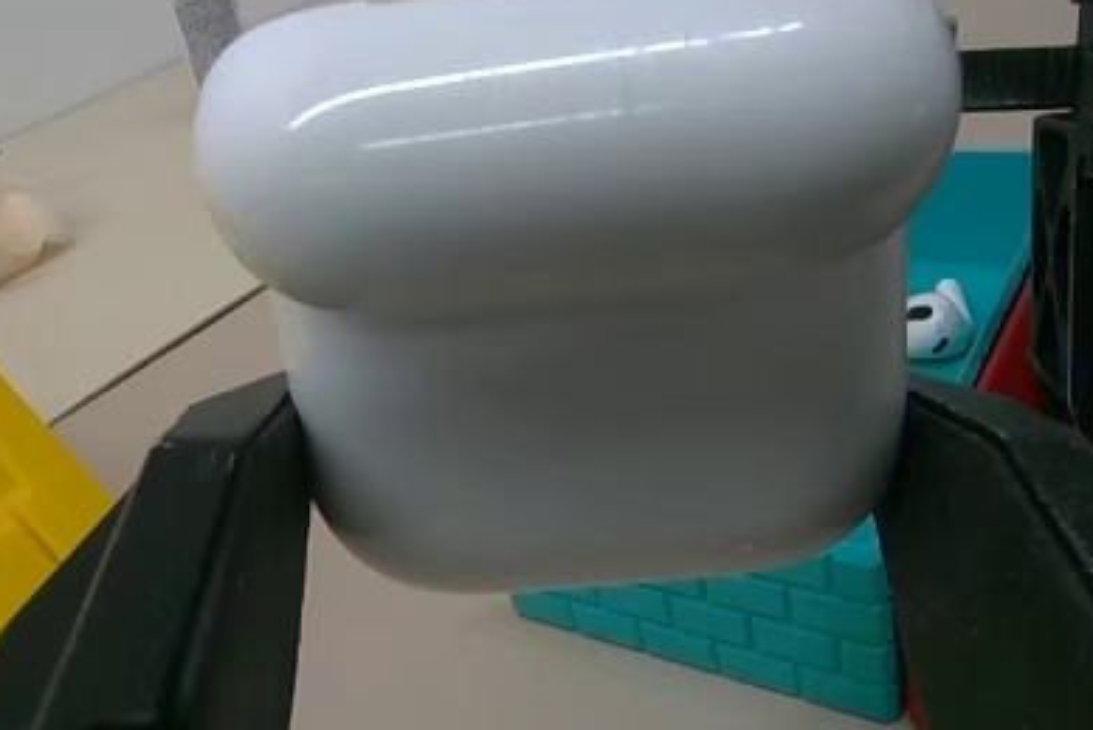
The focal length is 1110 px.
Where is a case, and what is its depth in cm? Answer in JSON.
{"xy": [595, 235], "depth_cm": 7.0}
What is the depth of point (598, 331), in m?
0.080
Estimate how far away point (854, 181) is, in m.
0.070
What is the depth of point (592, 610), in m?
0.197
